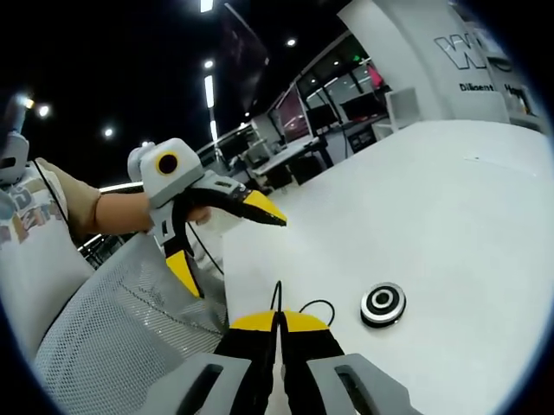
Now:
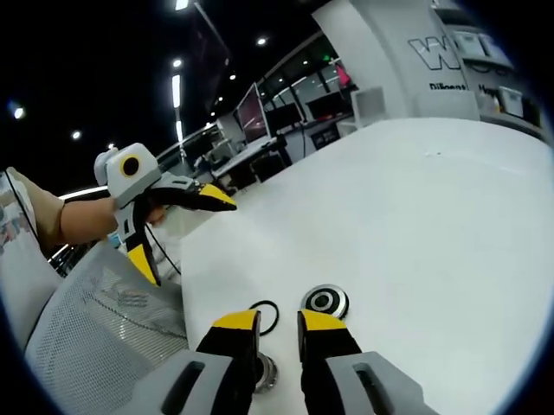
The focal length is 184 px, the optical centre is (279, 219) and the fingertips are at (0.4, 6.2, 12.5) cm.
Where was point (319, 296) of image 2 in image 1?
[380, 293]
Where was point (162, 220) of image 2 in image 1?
[205, 219]
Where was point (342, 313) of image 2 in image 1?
[398, 314]
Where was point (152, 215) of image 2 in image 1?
[194, 215]
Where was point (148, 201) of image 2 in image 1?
[189, 201]
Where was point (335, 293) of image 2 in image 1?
[395, 291]
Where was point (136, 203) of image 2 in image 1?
[175, 203]
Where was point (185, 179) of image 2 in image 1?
[230, 181]
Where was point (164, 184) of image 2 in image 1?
[206, 185]
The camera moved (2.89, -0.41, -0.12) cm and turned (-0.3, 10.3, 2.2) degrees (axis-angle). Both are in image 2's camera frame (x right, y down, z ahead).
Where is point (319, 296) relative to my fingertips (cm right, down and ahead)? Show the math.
In image 1: (380, 293)
Lens distortion: too large to triangulate
Depth by eye ≈ 15.0 cm
Right of the camera ≈ 3.6 cm
Down from the camera ≈ 6.8 cm
From the fingertips = (right, down, depth) - fingertips = (3.6, 6.8, 15.0) - (0.4, 6.2, 12.5) = (3.2, 0.6, 2.5) cm
Between the fingers? no
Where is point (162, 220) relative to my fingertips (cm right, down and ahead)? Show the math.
In image 1: (205, 219)
Lens distortion: too large to triangulate
Depth by eye ≈ 24.5 cm
Right of the camera ≈ -18.2 cm
Down from the camera ≈ 0.1 cm
From the fingertips = (right, down, depth) - fingertips = (-18.2, 0.1, 24.5) - (0.4, 6.2, 12.5) = (-18.6, -6.1, 12.0) cm
Between the fingers? no
